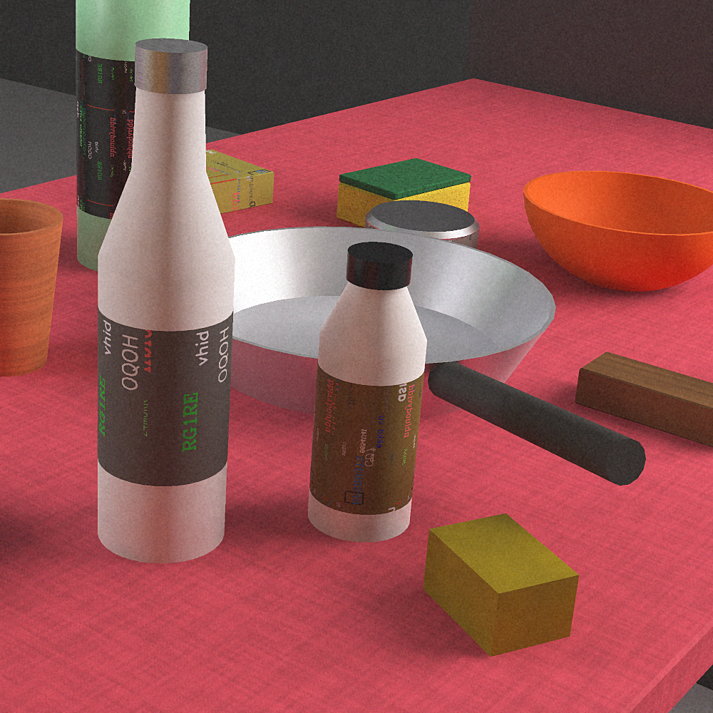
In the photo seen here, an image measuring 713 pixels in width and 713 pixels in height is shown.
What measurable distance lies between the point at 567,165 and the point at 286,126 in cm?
28.0

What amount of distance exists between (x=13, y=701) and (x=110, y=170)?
19.50 inches

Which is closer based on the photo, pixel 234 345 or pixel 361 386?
pixel 361 386

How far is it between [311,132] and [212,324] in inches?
32.18

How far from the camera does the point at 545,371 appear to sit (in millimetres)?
903

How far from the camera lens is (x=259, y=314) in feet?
3.110

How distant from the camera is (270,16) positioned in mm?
3895

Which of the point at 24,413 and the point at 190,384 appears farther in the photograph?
the point at 24,413

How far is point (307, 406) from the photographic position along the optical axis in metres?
0.817

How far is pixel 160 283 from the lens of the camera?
61.0 cm

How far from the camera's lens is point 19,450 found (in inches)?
29.74

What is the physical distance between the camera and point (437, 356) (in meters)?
0.904

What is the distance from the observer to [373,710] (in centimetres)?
57.2

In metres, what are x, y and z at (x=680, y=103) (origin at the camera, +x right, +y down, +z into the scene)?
(0.352, -0.275, 1.570)

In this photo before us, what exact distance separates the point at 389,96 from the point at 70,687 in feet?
10.845

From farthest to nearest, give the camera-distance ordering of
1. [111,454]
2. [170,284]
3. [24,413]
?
[24,413]
[111,454]
[170,284]

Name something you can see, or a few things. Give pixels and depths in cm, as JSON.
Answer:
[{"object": "bowl", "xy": [626, 212], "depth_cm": 113.6}, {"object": "pan", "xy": [452, 319], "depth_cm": 96.5}]

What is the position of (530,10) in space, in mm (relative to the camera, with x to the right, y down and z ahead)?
(199, -394, 1646)
